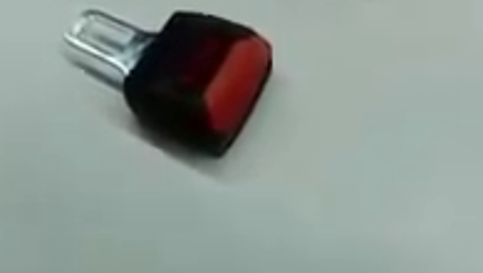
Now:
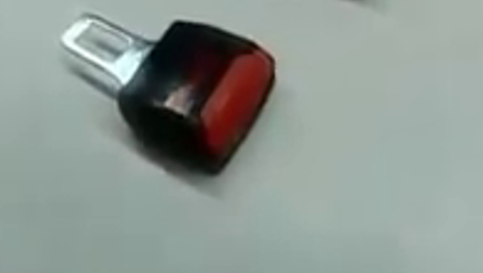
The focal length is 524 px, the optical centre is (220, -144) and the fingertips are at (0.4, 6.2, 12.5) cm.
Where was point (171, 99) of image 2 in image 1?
[173, 86]
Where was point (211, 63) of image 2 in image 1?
[212, 49]
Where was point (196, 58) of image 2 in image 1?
[197, 45]
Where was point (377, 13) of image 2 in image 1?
[369, 1]
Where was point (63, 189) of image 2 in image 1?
[69, 178]
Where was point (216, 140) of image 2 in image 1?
[219, 123]
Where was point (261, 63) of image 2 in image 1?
[259, 49]
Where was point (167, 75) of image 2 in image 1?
[168, 63]
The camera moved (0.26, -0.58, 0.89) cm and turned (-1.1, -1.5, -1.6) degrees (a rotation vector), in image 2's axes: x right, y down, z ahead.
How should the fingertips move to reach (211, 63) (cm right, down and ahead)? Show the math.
In image 1: (212, 49)
Lens distortion: large, but it has little effect on this depth
Without the rotation = (212, 49) rotated by (1.1, 1.5, 1.6) degrees = (221, 38)
Shift in y = 38 - 63 = -25 px
Pixels from centre = 38 - (-144) = 182 px
Depth = (focal length * move down - pixels from centre * move ahead) / shift = (524 * (-0.58) - 182 * 0.89) / (-25) = (-303.92 - 161.98) / (-25) = -465.9 / (-25) = 18.6 cm
Right of the camera: about -0.3 cm
Down from the camera: about 7.8 cm
From the fingertips = (right, down, depth) - fingertips = (-0.3, 7.8, 18.6) - (0.4, 6.2, 12.5) = (-0.7, 1.6, 6.1) cm
Between the fingers? no
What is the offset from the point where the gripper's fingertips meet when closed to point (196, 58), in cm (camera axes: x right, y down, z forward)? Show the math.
In image 1: (197, 45)
Lens distortion: large, but it has little effect on this depth
Without the rotation = (197, 45) rotated by (1.1, 1.5, 1.6) degrees = (206, 33)
Shift in y = 33 - 58 = -25 px
Pixels from centre = 33 - (-144) = 177 px
Depth = (focal length * move down - pixels from centre * move ahead) / shift = (524 * (-0.58) - 177 * 0.89) / (-25) = (-303.92 - 157.53) / (-25) = -461.45 / (-25) = 18.5 cm
Right of the camera: about -0.9 cm
Down from the camera: about 7.5 cm
From the fingertips = (right, down, depth) - fingertips = (-0.9, 7.5, 18.5) - (0.4, 6.2, 12.5) = (-1.3, 1.3, 6.0) cm
Between the fingers? no
